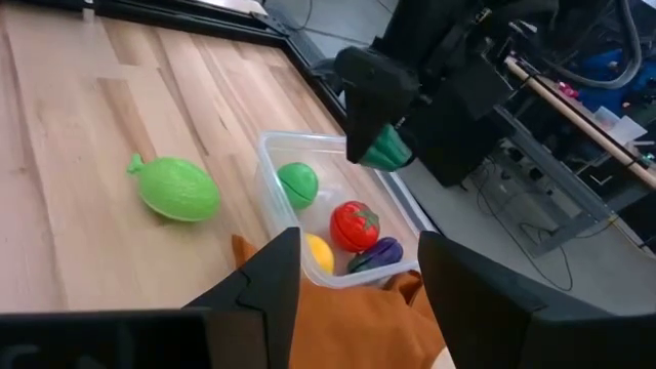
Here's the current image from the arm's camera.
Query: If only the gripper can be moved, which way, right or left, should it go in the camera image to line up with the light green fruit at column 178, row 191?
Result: left
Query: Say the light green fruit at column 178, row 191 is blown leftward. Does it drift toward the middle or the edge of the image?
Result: the edge
